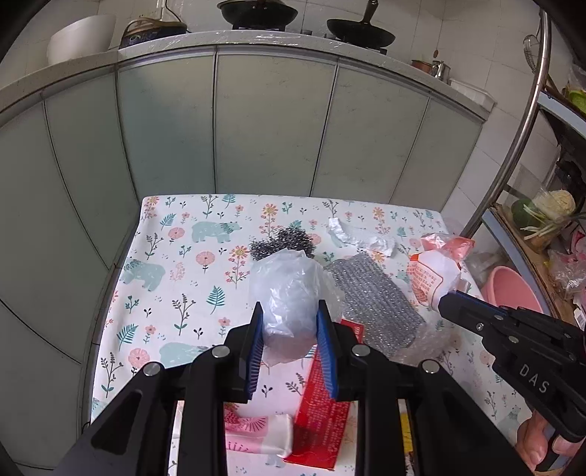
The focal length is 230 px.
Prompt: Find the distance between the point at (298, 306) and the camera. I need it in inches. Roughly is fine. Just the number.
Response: 4

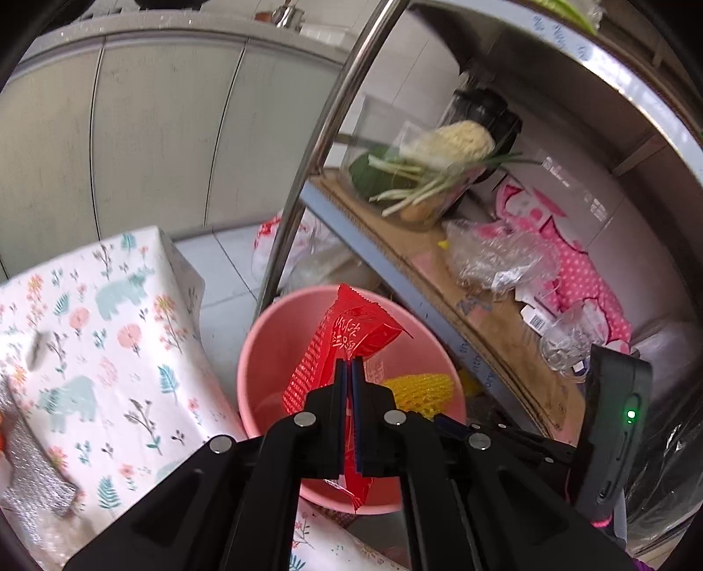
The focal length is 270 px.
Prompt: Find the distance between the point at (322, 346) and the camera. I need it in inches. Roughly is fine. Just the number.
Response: 6

